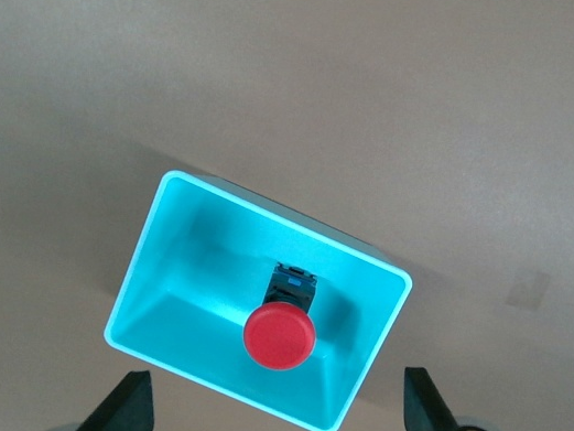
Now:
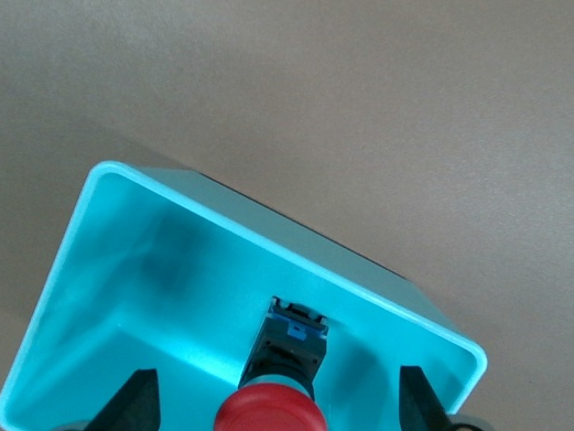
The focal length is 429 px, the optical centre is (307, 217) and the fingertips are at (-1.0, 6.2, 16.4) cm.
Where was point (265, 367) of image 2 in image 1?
[274, 299]
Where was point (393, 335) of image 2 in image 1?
[362, 281]
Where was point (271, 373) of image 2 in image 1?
[278, 300]
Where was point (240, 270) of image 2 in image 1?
[254, 243]
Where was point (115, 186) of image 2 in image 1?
[175, 187]
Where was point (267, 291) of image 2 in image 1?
[273, 259]
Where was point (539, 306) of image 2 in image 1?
[467, 260]
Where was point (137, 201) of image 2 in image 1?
[184, 197]
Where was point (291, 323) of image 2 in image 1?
[291, 277]
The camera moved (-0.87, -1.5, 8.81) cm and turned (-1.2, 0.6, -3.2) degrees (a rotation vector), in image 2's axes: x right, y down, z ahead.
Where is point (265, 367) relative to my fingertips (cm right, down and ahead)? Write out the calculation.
In image 1: (274, 299)
Lens distortion: small
Corrected for the turn = (274, 299) rotated by (1.2, -0.6, 3.2) degrees = (265, 288)
Parallax in y = 288 - 367 = -79 px
Pixels from centre = 288 - 217 = 71 px
Depth = (focal length · move down - pixels from centre · move ahead) / parallax = (429 · (-1.5) - 71 · 8.81) / (-79) = (-643.5 - 625.51) / (-79) = -1269.01 / (-79) = 16.1 cm
Right of the camera = (x - centre x) · depth / focal length = (265 - 307) · 16.1 / 429 = -1.6 cm
Down from the camera = (y - centre y) · depth / focal length = (367 - 217) · 16.1 / 429 = 5.6 cm
From the fingertips = (right, down, depth) - fingertips = (-1.6, 5.6, 16.1) - (-1.0, 6.2, 16.4) = (-0.6, -0.6, -0.3) cm
Between the fingers? yes
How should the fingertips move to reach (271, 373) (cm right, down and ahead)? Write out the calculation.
In image 1: (278, 300)
Lens distortion: small
Corrected for the turn = (278, 300) rotated by (1.2, -0.6, 3.2) degrees = (269, 289)
Parallax in y = 289 - 373 = -84 px
Pixels from centre = 289 - 217 = 72 px
Depth = (focal length · move down - pixels from centre · move ahead) / parallax = (429 · (-1.5) - 72 · 8.81) / (-84) = (-643.5 - 634.32) / (-84) = -1277.82 / (-84) = 15.2 cm
Right of the camera = (x - centre x) · depth / focal length = (271 - 307) · 15.2 / 429 = -1.3 cm
Down from the camera = (y - centre y) · depth / focal length = (373 - 217) · 15.2 / 429 = 5.5 cm
From the fingertips = (right, down, depth) - fingertips = (-1.3, 5.5, 15.2) - (-1.0, 6.2, 16.4) = (-0.3, -0.7, -1.2) cm
Between the fingers? yes
